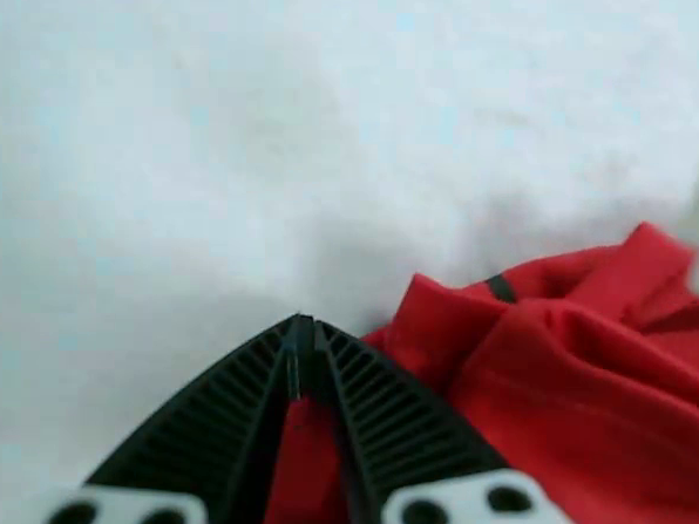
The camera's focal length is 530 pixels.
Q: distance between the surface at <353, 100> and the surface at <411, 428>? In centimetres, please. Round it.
8 cm
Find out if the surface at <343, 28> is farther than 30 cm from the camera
no
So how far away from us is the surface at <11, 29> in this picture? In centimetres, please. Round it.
12 cm
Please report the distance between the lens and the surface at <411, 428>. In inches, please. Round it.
4 in
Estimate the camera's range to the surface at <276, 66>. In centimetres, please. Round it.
12 cm
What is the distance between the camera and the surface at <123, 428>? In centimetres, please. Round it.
14 cm
